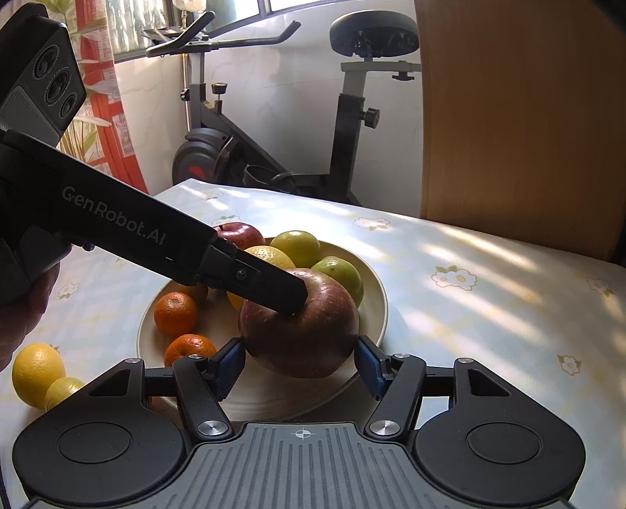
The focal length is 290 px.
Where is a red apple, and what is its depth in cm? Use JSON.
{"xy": [309, 343], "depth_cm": 11.9}
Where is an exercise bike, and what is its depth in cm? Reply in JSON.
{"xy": [216, 152], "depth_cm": 93.5}
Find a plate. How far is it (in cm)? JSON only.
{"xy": [261, 394], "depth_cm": 17.1}
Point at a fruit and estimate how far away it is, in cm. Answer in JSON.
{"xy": [301, 246], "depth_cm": 24.5}
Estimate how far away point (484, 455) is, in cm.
4.0
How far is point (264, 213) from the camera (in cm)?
41.3
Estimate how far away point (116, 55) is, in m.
0.791
